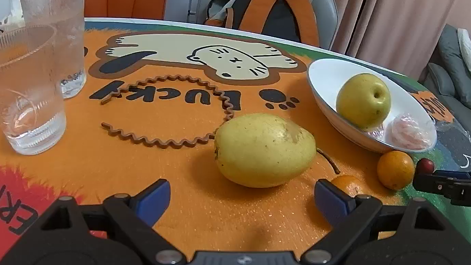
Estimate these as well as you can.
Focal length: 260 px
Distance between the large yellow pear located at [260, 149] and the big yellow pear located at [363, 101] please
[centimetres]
12.3 cm
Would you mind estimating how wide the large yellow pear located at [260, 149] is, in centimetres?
5.6 cm
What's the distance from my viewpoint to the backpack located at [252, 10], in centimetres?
71.7 cm
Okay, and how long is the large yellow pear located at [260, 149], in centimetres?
8.0 cm
